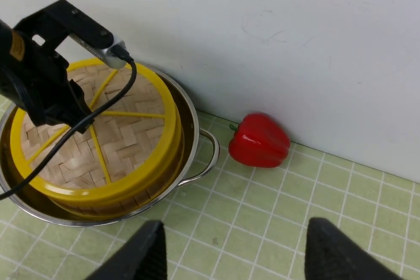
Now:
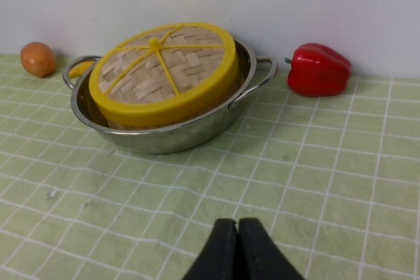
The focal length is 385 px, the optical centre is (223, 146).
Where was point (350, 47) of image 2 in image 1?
[292, 122]
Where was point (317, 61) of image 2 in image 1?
[259, 143]
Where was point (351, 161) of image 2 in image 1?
[271, 256]
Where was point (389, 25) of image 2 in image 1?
[331, 118]
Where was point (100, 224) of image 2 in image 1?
out of view
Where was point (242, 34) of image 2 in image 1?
[189, 81]
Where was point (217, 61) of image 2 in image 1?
[154, 139]
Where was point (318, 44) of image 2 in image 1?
[263, 115]
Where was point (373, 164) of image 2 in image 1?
[288, 263]
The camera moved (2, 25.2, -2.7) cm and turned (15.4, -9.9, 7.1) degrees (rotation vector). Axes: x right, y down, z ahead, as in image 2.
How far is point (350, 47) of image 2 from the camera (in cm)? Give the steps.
Match in image 1: (292, 122)
Lens distortion: small
Corrected for the turn = (292, 122) rotated by (-15.4, 9.9, -7.1) degrees = (369, 215)
Shift in y = 215 - 47 = 168 px
Pixels from centre = 215 - 146 = 69 px
Depth = (focal length × move down - pixels from centre × move ahead) / shift = (385 × 25.2 - 69 × (-2.7)) / 168 = (9702 - (-186.3)) / 168 = 9888.3 / 168 = 58.9 cm
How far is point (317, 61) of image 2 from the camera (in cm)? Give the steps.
Match in image 1: (259, 143)
Lens distortion: small
Corrected for the turn = (259, 143) rotated by (-15.4, 9.9, -7.1) degrees = (337, 241)
Shift in y = 241 - 61 = 180 px
Pixels from centre = 241 - 146 = 95 px
Depth = (focal length × move down - pixels from centre × move ahead) / shift = (385 × 25.2 - 95 × (-2.7)) / 180 = (9702 - (-256.5)) / 180 = 9958.5 / 180 = 55.3 cm
